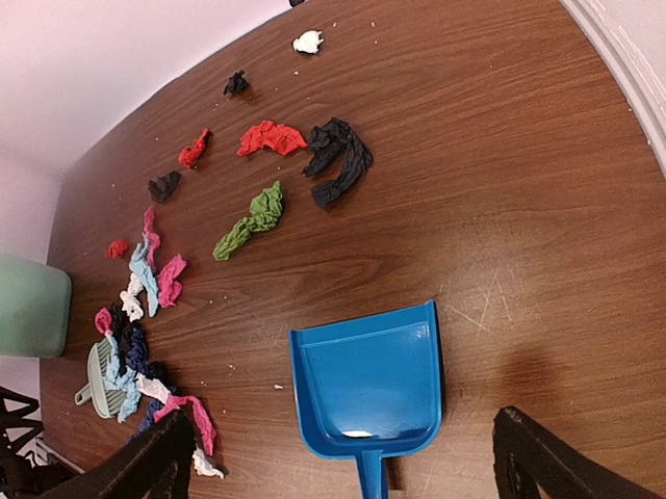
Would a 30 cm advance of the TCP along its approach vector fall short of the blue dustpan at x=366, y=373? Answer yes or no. No.
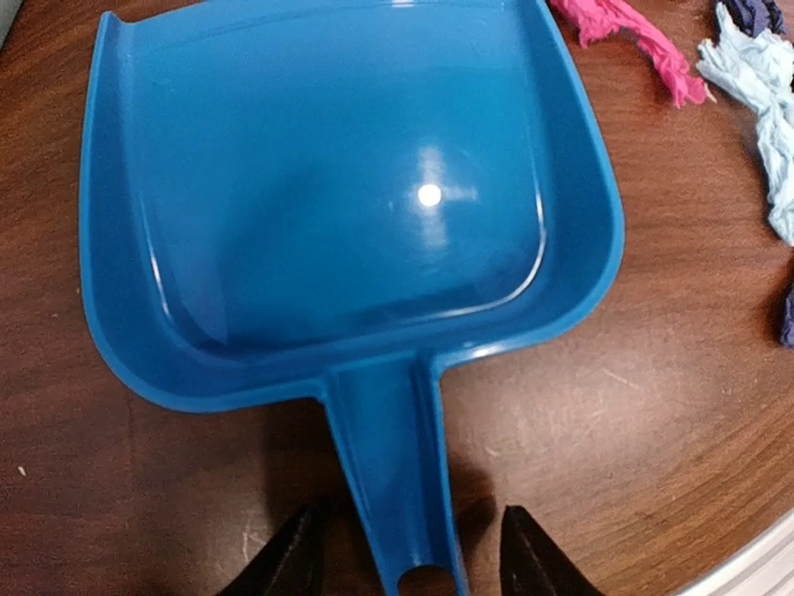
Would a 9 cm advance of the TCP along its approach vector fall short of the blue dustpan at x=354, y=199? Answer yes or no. No.
